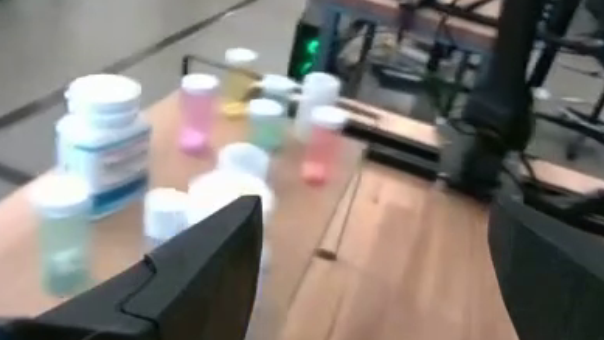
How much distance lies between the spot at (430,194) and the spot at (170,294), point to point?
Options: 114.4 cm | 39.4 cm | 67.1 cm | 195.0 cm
67.1 cm
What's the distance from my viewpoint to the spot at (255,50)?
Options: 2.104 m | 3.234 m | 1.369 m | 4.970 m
3.234 m
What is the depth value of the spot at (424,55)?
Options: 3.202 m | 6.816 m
3.202 m
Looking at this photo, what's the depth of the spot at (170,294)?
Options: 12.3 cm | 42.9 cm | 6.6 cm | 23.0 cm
6.6 cm
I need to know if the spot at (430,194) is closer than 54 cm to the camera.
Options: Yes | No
No
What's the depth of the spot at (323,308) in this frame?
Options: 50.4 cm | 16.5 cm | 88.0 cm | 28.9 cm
50.4 cm
